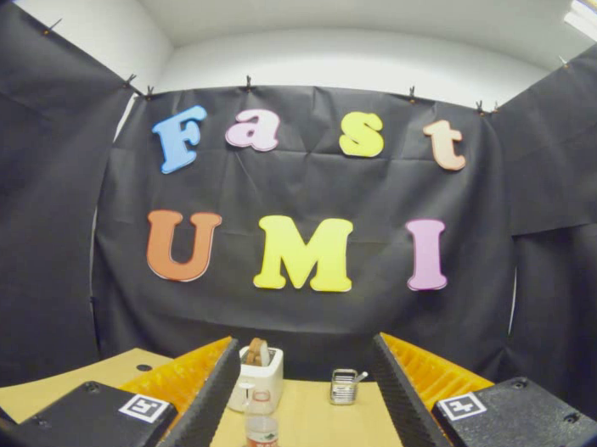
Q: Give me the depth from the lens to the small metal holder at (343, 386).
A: The small metal holder at (343, 386) sits about 60.9 cm away.
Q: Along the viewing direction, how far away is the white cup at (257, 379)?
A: It's about 53.8 cm away.
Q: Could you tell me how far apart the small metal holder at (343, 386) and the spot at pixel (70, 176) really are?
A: roughly 143.9 cm
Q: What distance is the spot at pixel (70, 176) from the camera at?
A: 94.8 cm, roughly.
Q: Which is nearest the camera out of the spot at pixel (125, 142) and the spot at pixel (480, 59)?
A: The nearer one is the spot at pixel (125, 142).
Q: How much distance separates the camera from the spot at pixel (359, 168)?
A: 106.8 cm.
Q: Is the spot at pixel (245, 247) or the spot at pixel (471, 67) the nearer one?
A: Looks like the spot at pixel (245, 247).
